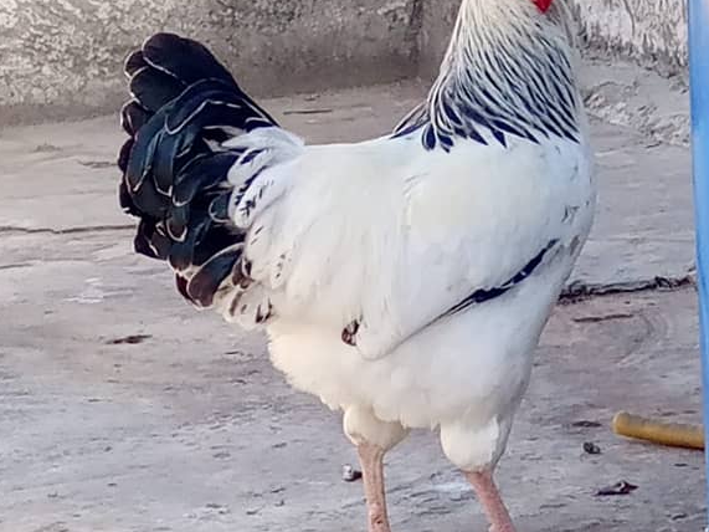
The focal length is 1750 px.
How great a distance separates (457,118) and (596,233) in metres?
2.08

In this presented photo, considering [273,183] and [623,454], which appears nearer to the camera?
[273,183]

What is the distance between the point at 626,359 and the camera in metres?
3.99

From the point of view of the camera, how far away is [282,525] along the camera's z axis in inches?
125

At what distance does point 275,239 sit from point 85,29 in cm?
469

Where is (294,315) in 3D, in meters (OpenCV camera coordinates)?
(-0.10, 0.08, 2.88)

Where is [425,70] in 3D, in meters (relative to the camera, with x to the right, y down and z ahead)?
(0.31, -0.85, 7.59)

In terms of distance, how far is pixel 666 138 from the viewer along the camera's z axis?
5948 millimetres

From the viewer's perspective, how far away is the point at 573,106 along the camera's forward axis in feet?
9.58

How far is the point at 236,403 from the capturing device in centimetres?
387

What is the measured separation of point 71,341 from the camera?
4.42 m

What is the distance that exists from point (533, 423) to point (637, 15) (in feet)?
9.78

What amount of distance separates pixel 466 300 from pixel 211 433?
108 cm

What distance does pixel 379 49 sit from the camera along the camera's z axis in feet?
25.1

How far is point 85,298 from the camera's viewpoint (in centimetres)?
477

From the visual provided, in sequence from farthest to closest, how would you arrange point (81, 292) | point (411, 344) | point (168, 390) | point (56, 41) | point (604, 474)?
point (56, 41) > point (81, 292) > point (168, 390) > point (604, 474) > point (411, 344)

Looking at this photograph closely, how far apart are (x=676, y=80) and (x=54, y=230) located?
222 cm

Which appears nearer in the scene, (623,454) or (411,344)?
(411,344)

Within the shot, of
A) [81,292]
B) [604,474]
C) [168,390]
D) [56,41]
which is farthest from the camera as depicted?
[56,41]

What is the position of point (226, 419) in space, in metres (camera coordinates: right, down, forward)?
(-0.27, 0.33, 3.77)

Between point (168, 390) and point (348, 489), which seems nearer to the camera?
point (348, 489)

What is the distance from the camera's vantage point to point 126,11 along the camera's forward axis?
735cm

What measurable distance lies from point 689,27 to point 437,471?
1.57m
